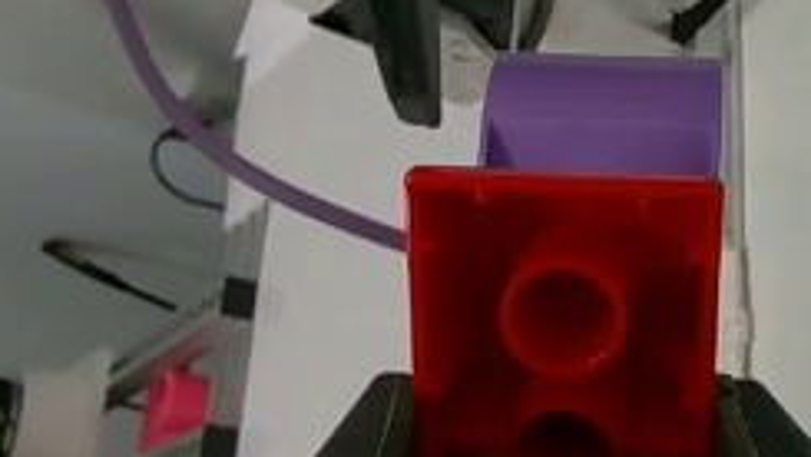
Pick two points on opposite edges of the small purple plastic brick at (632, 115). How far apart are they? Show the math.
Real size ≈ 3.1 cm
Opposite edges: (485, 112), (723, 117)
Apparent size = sqrt((723 - 485)^2 + (117 - 112)^2) = 238 px
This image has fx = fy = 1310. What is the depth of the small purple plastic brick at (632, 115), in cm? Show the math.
Distance from the camera = focal length * real size / apparent size = 1310 * 3.1 / 238 = 17.1 cm
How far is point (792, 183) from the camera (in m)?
0.497
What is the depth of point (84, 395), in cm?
111.6
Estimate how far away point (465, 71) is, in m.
0.497
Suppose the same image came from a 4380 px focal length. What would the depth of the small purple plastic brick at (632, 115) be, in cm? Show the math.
Distance from the camera = focal length * real size / apparent size = 4380 * 3.1 / 238 = 57.1 cm
